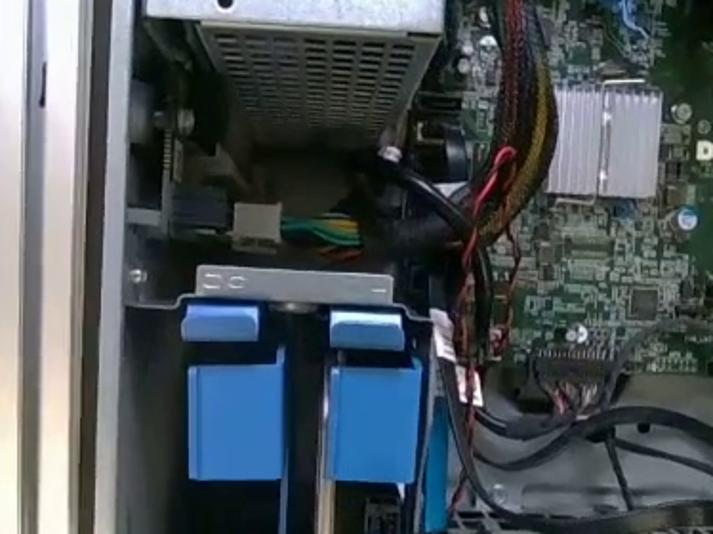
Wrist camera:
Seen from the camera, the spot at 649,334 lies at a depth of 31.2 cm.
Seen from the camera, the spot at 578,61 lies at a depth of 31.2 cm.
Seen from the camera, the spot at 580,470 lies at a depth of 32.0 cm.
Seen from the camera, the spot at 517,60 lies at a depth of 24.0 cm.
Seen from the camera, the spot at 437,264 lies at a depth of 25.7 cm.
Seen from the camera, the spot at 666,433 lies at a depth of 32.4 cm.
The camera's distance to the spot at 347,96 comes out to 21.6 cm.
The straight-line distance between the spot at 517,60 and the spot at 437,264 is 6.9 cm.
